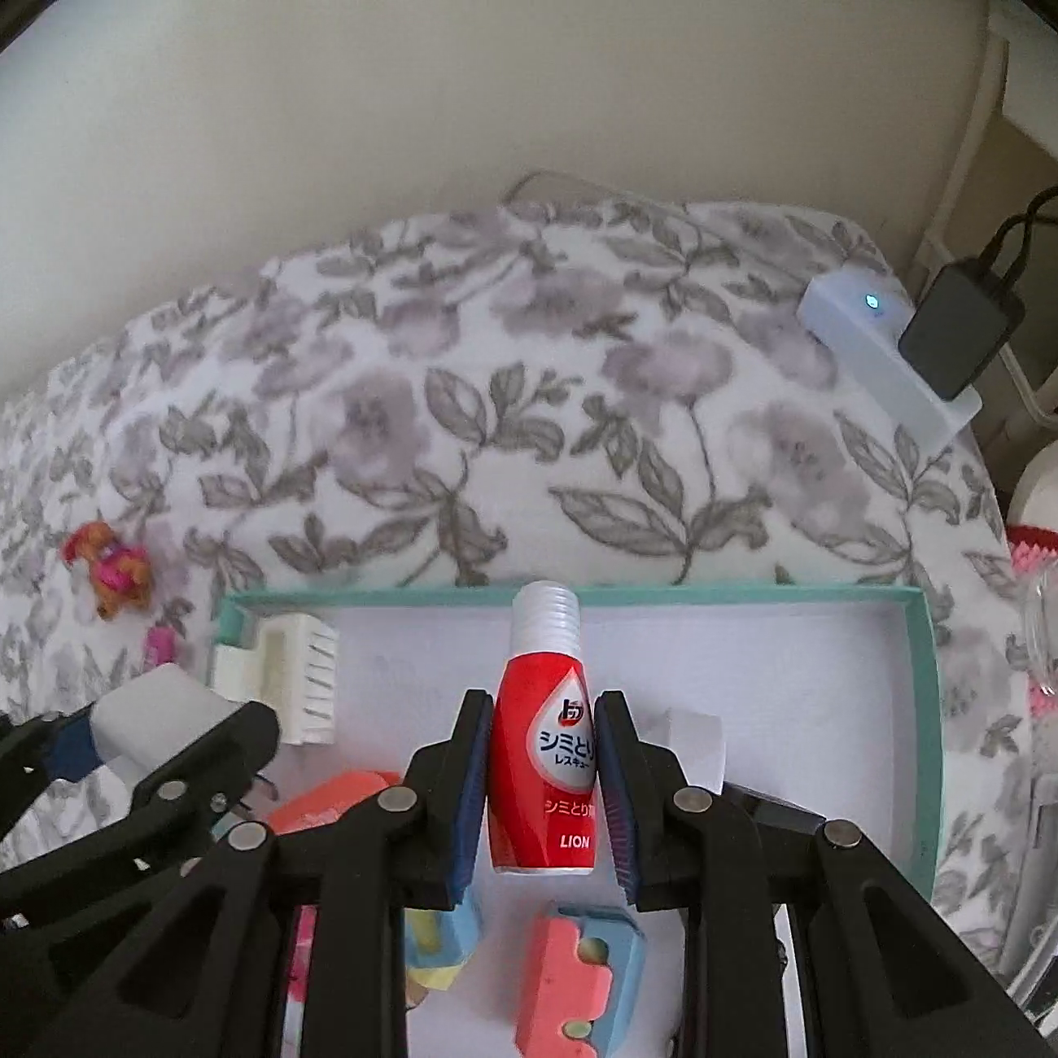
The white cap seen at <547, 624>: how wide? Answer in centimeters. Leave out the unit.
2

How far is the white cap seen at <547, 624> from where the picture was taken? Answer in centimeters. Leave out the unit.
13

